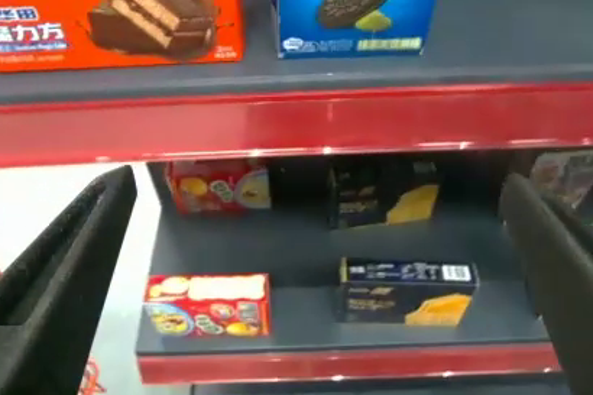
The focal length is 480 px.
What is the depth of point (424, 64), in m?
0.29
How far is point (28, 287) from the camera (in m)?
0.09
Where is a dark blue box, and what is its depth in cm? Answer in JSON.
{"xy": [408, 291], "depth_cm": 58.1}
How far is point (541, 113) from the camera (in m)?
0.29
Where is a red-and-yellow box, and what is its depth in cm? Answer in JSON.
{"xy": [207, 307], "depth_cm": 57.8}
